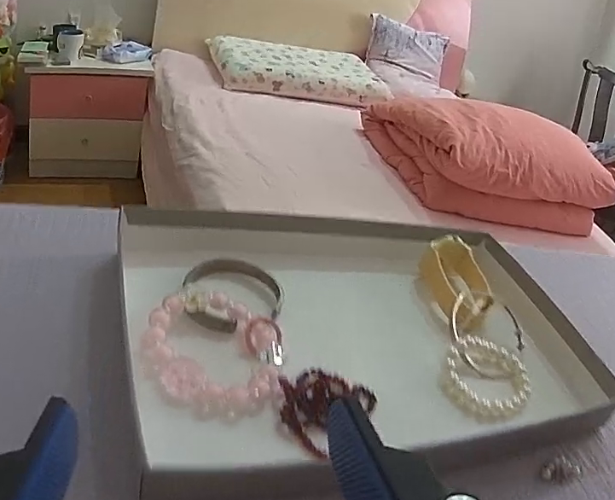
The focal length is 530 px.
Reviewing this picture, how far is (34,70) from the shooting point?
62.14 inches

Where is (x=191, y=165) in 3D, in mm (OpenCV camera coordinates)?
(-281, -209, 1259)

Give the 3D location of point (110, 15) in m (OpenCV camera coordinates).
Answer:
(-0.746, -0.955, 1.844)

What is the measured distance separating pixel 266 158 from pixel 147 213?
101.4 cm

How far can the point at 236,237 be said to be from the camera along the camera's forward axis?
0.379 metres

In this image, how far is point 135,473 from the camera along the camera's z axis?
216mm

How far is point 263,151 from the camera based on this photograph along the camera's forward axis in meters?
1.367

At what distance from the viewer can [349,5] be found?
2.142 m

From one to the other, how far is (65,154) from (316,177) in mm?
1046

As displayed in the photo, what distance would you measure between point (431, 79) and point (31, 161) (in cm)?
175.6

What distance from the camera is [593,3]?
265.3cm

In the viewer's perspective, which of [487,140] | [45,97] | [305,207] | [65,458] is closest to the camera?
[65,458]

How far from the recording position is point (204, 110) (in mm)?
1520

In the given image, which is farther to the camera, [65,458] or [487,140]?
[487,140]

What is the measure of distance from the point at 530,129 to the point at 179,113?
3.421ft

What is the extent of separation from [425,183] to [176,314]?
117.5cm

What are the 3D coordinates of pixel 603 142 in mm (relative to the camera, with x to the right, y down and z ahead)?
(1599, -572, 2432)

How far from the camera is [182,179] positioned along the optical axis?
4.154 feet

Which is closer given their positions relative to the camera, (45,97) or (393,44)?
(45,97)

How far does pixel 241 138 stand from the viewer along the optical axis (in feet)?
4.612

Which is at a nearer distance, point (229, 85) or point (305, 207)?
point (305, 207)

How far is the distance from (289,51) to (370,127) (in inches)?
22.66

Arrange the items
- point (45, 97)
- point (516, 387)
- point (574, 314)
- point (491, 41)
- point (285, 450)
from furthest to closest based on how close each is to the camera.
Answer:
point (491, 41) > point (45, 97) > point (574, 314) > point (516, 387) > point (285, 450)
